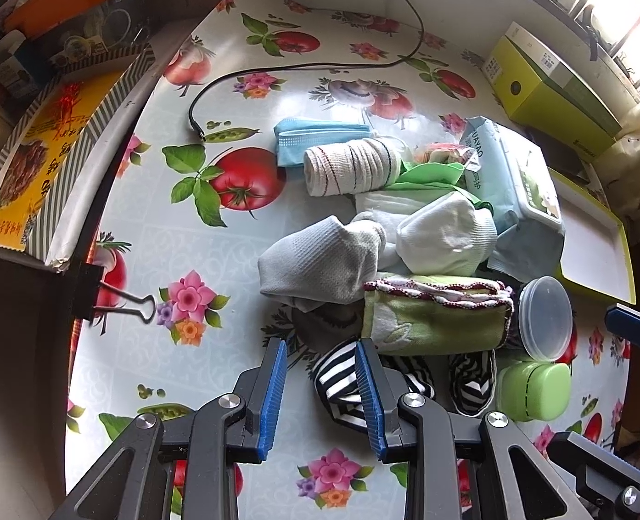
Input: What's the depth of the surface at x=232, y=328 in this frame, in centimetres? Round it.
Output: 20cm
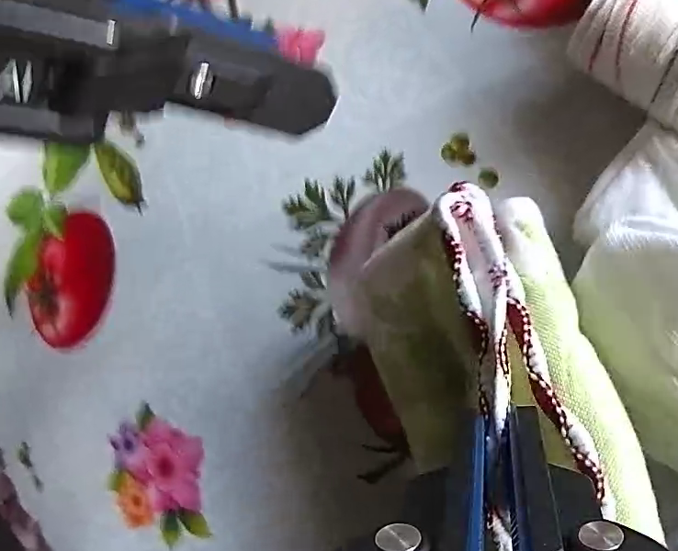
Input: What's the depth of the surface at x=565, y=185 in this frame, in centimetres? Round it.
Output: 18cm
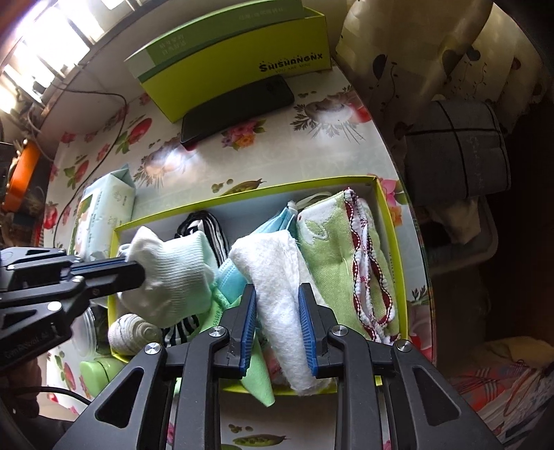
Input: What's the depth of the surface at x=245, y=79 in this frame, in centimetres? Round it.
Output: 25cm
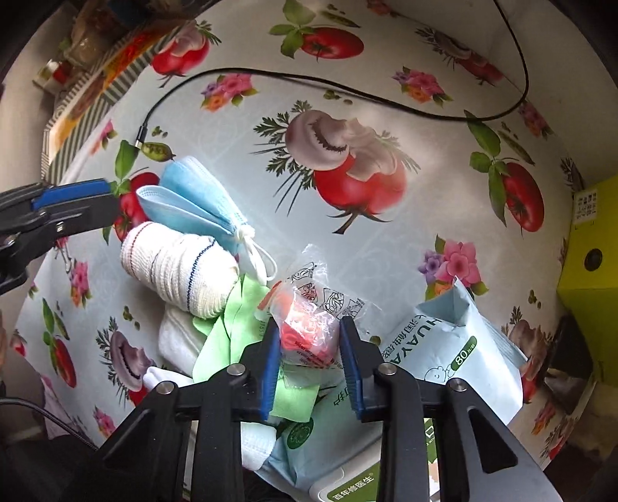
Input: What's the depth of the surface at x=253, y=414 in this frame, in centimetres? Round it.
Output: 7cm
